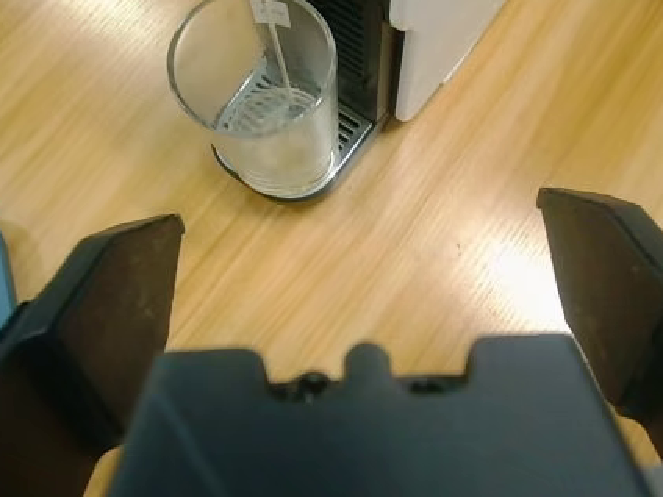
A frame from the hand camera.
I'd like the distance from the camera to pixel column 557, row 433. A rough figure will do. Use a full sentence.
From the lens, pixel column 557, row 433 is about 5 centimeters away.
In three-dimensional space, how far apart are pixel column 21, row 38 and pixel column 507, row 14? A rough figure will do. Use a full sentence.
distance from pixel column 21, row 38 to pixel column 507, row 14 is roughly 35 centimeters
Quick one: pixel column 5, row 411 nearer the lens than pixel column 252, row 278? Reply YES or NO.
YES
